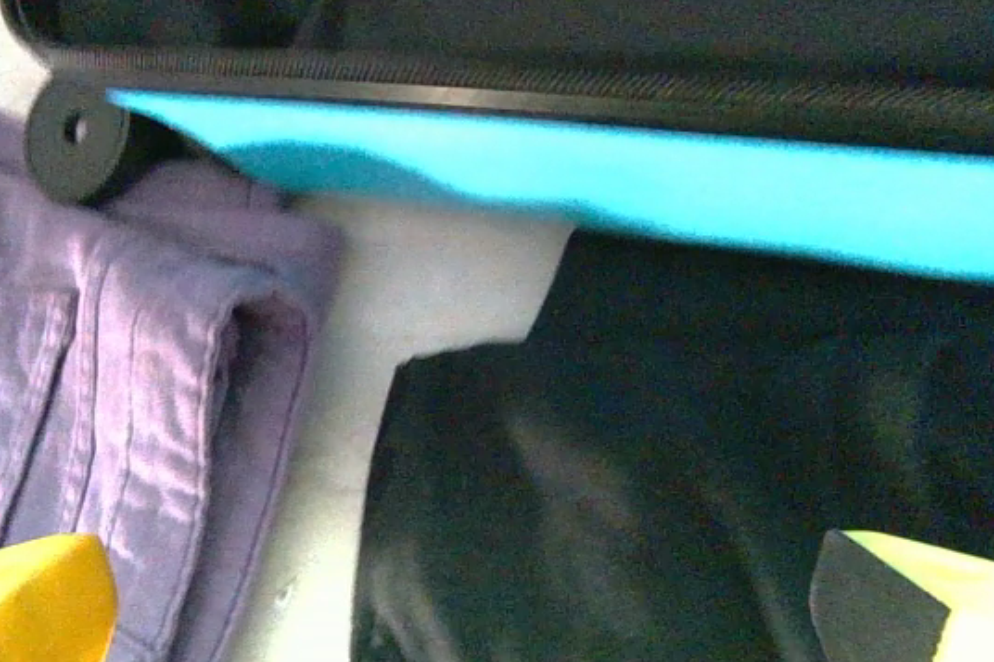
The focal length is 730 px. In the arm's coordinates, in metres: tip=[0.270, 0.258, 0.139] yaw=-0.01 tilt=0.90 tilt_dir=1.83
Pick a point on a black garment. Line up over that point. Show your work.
Black garment: at (612, 555)
Where the gripper would land: (592, 584)
Offset right in the picture: about 0.005 m
Offset up in the picture: about 0.007 m
Picture right, in the arm's axes = (cos(yaw), sin(yaw)) = (cos(-0.01), sin(-0.01)) = (1.000, -0.010)
Picture up, in the arm's axes = (-sin(yaw), cos(yaw)) = (0.010, 1.000)
Move = offset right * picture right + offset up * picture up = 0.005 * (1.000, -0.010) + 0.007 * (0.010, 1.000) = (0.005, 0.007) m
New position = tip + move = (0.270, 0.258) + (0.005, 0.007) = (0.275, 0.265) m
Length of the move = sqrt(0.005^2 + 0.007^2) = 0.009 m
Already lined up (within 0.02 m)? 0.009 < 0.02, so yes
